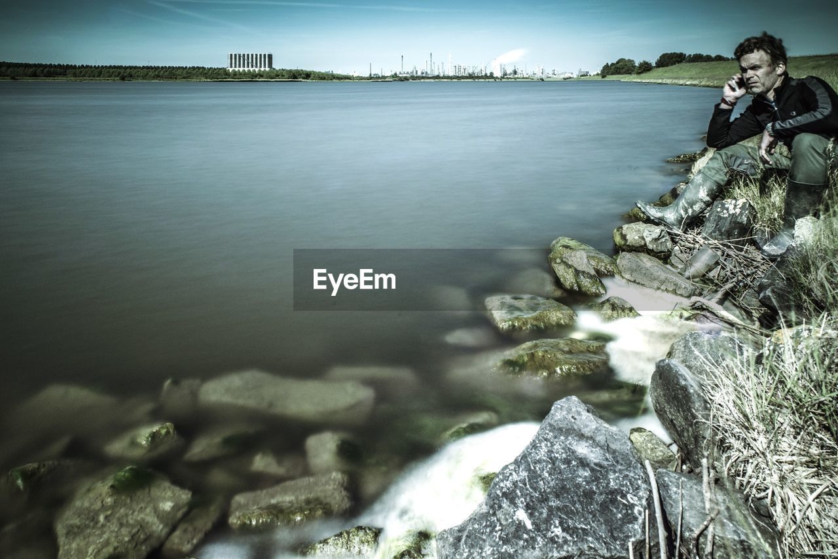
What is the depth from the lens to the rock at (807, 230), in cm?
509.8
